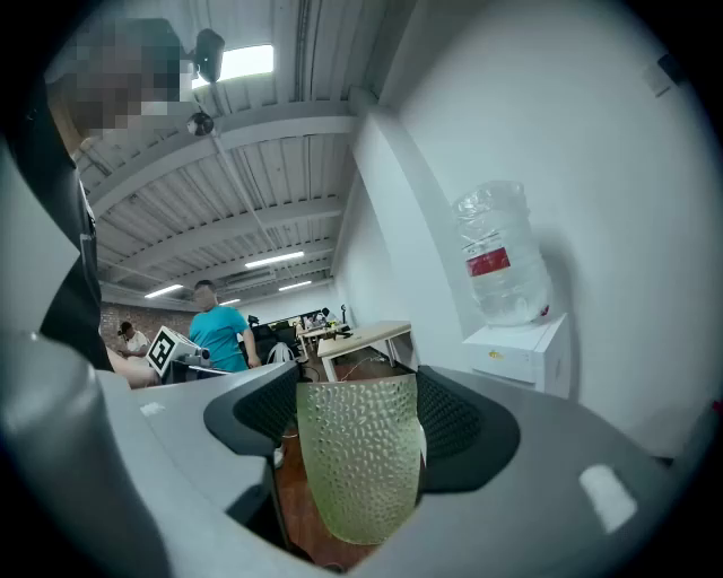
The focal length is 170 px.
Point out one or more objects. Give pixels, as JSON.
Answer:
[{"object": "cup", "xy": [359, 464]}, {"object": "dispenser", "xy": [525, 351]}]

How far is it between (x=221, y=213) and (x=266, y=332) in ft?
6.805

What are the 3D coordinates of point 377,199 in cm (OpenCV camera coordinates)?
(13.7, -71.2, 131.9)

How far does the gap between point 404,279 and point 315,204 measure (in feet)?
7.767

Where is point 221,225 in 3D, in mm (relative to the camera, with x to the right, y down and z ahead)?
(-2339, -1009, 2307)

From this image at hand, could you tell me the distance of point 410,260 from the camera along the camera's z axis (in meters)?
1.130

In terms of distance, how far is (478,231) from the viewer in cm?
47.1

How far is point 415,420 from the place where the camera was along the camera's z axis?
75mm

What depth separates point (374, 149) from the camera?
1.121 meters

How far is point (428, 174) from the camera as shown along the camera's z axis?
96.2 cm

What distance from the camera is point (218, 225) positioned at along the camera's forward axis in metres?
2.289

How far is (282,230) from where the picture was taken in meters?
3.396

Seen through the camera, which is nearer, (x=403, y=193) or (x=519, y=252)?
(x=519, y=252)

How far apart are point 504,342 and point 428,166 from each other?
114.2 centimetres

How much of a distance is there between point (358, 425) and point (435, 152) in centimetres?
134.2

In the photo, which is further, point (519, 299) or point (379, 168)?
point (379, 168)

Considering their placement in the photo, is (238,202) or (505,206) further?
(238,202)

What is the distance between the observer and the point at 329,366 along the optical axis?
1497mm
